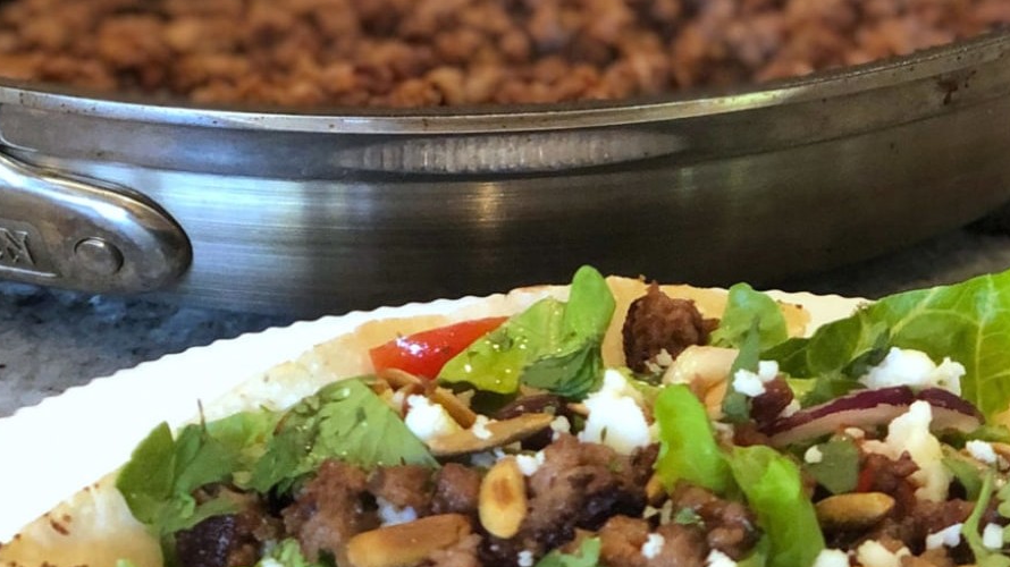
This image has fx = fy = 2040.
how long is the crumbled feta cheese seen at (912, 371) actually, not in the image
I need it in centimetres. Reply in plain English.
=> I'd guess 1.3cm.
If I'm looking through this camera, how far away is the crumbled feta cheese seen at (912, 371)? I need it in centimetres. Reply in plain English.
=> The crumbled feta cheese seen at (912, 371) sits about 27.4cm away.
